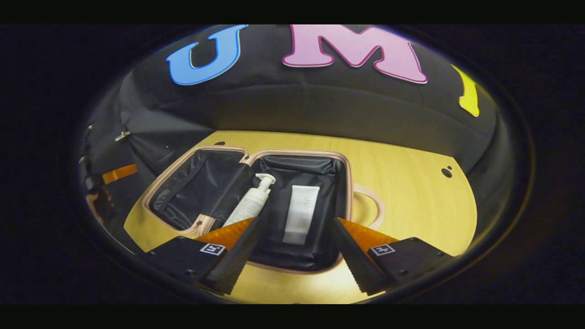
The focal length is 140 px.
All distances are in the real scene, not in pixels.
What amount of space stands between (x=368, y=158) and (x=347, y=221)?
0.314 m

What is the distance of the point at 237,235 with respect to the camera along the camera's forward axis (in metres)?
0.100

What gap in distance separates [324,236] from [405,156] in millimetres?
423

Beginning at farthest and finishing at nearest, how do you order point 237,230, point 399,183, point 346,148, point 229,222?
point 346,148 > point 399,183 > point 229,222 > point 237,230

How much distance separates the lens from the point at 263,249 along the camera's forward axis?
0.720 ft

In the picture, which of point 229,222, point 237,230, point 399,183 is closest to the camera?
point 237,230

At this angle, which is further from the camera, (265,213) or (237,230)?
(265,213)

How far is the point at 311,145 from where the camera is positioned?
0.434m

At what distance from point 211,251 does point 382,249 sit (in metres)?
0.112

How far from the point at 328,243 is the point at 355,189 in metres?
0.134

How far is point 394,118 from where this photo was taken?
0.930 feet

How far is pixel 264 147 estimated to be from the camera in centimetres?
47.4

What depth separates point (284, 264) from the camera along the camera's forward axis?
18.7 cm

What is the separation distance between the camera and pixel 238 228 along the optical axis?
11.5cm

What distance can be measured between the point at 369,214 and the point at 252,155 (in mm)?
307

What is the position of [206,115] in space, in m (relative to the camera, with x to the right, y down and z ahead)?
(-0.373, -0.292, 0.446)

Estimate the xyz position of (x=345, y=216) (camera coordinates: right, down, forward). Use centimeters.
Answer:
(8.4, 7.3, 19.9)

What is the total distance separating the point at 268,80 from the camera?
0.285 metres

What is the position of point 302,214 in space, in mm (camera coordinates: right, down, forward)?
(18, 87, 260)

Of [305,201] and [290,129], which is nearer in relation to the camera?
[305,201]

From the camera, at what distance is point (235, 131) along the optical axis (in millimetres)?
574

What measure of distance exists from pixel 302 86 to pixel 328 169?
263 mm

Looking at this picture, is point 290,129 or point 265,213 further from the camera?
point 290,129
